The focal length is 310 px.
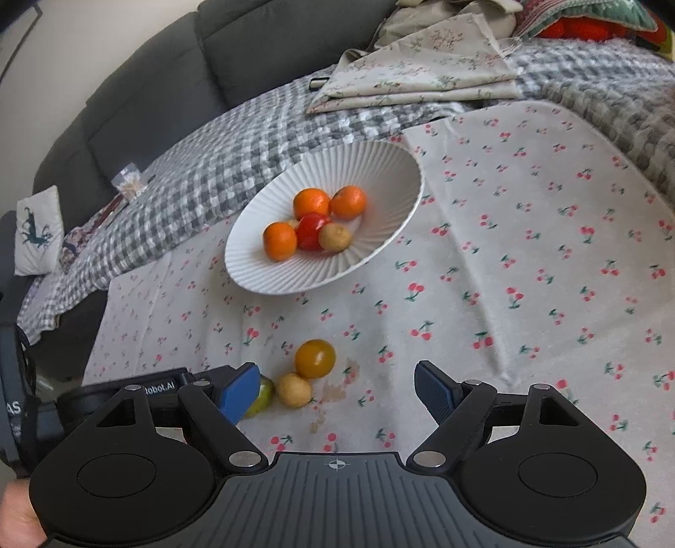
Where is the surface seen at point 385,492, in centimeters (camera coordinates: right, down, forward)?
(0.9, 3.6, 4.8)

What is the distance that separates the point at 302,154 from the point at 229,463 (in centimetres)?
40.6

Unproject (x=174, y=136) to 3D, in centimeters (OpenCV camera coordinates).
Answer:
(-51.7, -48.8, 81.1)

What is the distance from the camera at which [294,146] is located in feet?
1.326

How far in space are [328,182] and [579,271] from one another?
0.277 metres

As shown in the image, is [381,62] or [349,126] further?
[381,62]

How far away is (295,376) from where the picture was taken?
0.722 feet

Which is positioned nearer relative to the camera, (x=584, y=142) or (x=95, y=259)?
(x=584, y=142)

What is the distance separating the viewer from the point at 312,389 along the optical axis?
220mm

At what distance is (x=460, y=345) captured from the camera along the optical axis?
198mm

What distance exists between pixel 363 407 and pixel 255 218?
0.814ft

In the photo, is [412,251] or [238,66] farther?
[238,66]

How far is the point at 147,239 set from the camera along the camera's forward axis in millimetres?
476

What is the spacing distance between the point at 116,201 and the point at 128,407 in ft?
3.646

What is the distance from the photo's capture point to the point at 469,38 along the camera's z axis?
13.87 inches

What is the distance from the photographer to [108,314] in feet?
1.553

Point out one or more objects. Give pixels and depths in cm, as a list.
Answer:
- small tan fruit (293, 390): 21.3 cm
- dark sofa (177, 84): 72.7 cm

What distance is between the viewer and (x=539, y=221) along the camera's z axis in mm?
219
